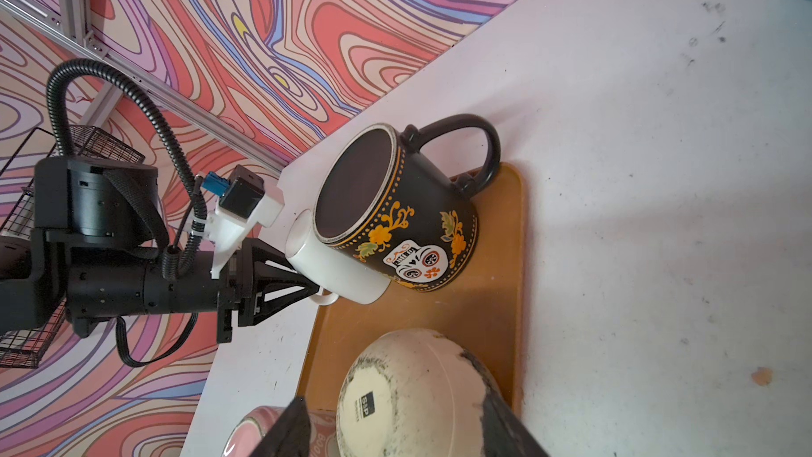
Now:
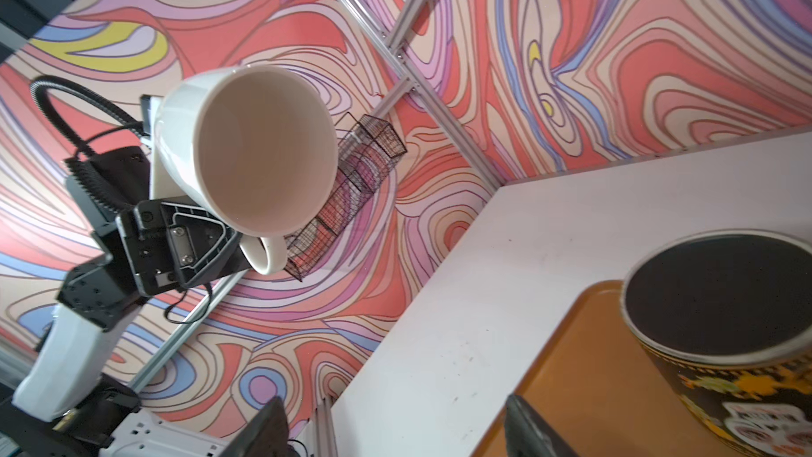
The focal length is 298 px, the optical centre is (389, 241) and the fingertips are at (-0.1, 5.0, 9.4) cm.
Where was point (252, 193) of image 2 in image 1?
out of view
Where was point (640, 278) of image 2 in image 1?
[322, 195]
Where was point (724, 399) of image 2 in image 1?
[381, 258]
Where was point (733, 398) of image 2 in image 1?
[382, 254]
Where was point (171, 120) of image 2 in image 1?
out of view
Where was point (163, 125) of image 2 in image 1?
out of view
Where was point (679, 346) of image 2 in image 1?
[338, 232]
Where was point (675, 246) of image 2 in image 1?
[339, 160]
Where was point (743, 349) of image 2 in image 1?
[362, 213]
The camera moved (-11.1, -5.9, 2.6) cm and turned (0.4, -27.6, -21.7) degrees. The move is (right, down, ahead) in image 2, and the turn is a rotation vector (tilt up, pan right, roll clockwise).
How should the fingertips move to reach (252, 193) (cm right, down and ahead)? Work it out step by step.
In image 1: out of view, so can't triangulate
Depth ≈ 18.0 cm
Right of the camera ≈ -8.3 cm
Down from the camera ≈ -2.7 cm
From the fingertips = (right, down, depth) − fingertips = (-8.3, -2.7, 18.0) − (-0.1, 5.0, 9.4) = (-8.2, -7.7, 8.6) cm
Between the fingers? no
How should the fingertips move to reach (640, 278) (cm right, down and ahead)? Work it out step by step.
In image 1: (322, 195)
Lens distortion: small
With the camera's turn undone = (322, 195) rotated by (-0.4, 27.6, 21.7) degrees = (487, 202)
Shift in x = 487 − 640 = -153 px
Pixels from centre = 487 − 389 = 98 px
Depth = (focal length × move right − pixels from centre × move ahead) / shift = (298 × (-11.1) − 98 × 2.6) / (-153) = (-3307.8 − 254.8) / (-153) = -3562.6 / (-153) = 23.3 cm
Right of the camera = (x − centre x) × depth / focal length = (640 − 389) × 23.3 / 298 = 19.6 cm
Down from the camera = (y − centre y) × depth / focal length = (278 − 241) × 23.3 / 298 = 2.9 cm
From the fingertips = (right, down, depth) − fingertips = (19.6, 2.9, 23.3) − (-0.1, 5.0, 9.4) = (19.7, -2.1, 13.9) cm
Between the fingers? no
